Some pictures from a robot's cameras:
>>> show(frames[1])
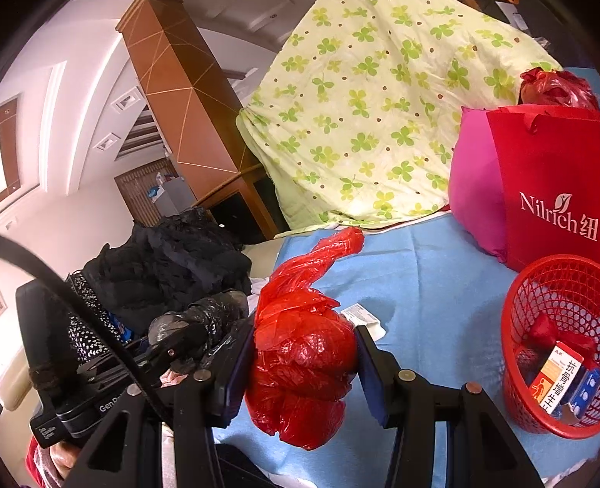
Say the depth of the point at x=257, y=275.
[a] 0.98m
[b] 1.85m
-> [a]
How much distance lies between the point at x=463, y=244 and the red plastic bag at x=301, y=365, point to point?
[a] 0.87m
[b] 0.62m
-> [b]
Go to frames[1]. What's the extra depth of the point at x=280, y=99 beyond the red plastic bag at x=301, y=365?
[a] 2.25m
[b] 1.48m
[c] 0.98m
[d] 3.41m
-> [c]
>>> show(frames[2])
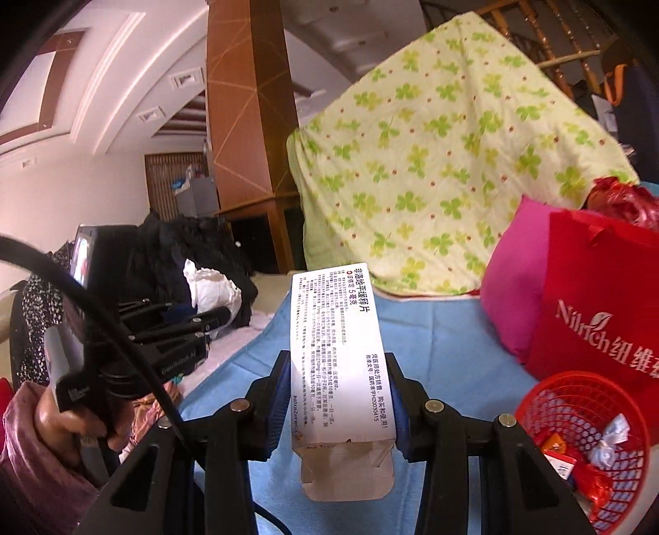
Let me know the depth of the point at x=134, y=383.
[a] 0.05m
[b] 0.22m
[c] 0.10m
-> [c]
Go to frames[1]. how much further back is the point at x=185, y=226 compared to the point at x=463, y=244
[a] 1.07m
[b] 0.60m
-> [b]
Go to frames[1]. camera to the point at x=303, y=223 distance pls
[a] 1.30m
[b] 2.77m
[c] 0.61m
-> [a]
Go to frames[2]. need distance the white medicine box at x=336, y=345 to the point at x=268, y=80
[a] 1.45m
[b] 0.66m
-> [a]
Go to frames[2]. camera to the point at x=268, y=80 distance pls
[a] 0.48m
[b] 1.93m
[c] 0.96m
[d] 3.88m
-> [c]
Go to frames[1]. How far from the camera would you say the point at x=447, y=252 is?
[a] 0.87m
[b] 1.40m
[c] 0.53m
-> [c]
